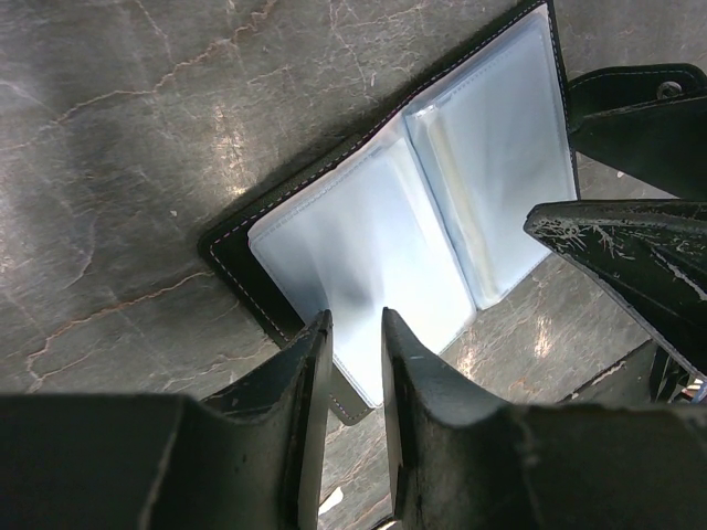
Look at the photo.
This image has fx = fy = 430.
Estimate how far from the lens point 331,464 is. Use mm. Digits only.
185
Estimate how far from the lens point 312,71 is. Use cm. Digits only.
12.5
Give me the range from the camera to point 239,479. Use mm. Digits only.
47
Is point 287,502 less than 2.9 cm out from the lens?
No
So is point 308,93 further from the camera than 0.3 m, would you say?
No
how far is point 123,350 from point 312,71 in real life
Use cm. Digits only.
9.7
